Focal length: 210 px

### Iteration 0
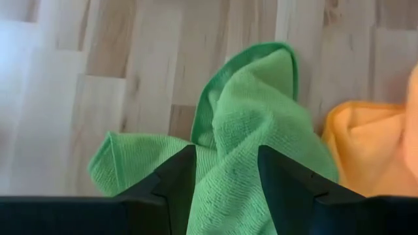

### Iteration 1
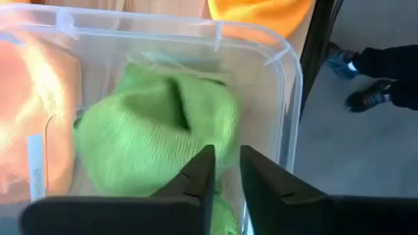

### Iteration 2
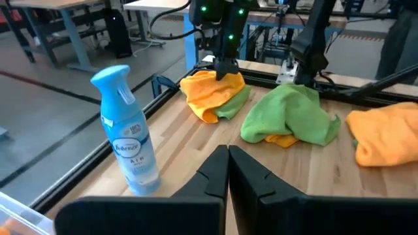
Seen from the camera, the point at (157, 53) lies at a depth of 3333 mm.
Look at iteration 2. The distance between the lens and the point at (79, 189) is 403 mm.
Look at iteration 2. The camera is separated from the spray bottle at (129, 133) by 293 mm.
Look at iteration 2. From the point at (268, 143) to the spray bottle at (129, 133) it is 313 mm.
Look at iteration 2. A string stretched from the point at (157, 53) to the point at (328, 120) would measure 3224 mm.
